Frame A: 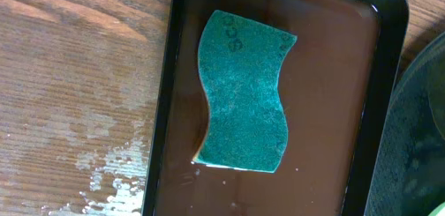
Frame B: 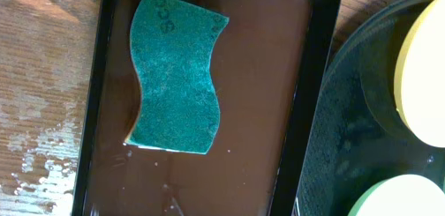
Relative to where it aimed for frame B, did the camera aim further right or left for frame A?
left
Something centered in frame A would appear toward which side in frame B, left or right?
left
